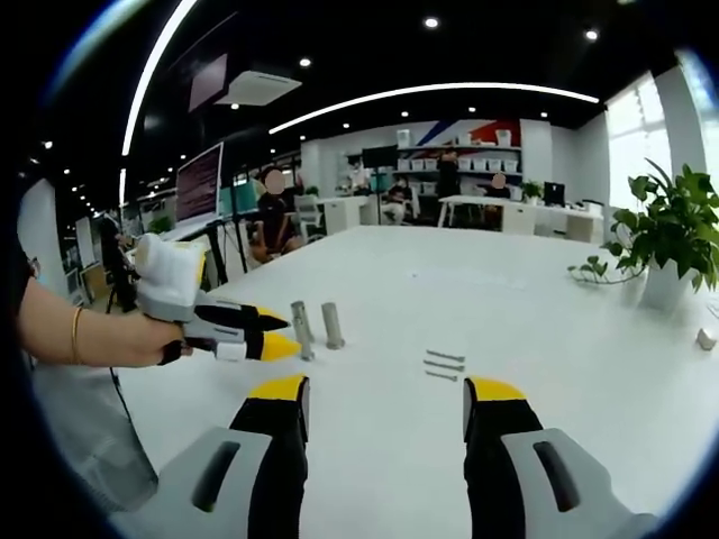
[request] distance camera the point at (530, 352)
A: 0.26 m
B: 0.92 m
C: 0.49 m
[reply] A
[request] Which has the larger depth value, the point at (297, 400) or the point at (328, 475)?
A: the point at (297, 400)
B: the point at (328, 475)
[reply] B
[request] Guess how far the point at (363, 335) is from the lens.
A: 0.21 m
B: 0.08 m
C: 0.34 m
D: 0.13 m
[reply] C
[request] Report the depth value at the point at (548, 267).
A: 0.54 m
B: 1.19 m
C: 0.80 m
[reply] A
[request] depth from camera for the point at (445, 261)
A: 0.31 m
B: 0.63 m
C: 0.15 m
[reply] B
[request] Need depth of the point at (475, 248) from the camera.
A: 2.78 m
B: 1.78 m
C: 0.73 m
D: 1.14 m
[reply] C
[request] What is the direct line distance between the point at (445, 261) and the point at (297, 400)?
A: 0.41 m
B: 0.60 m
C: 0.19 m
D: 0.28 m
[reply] B
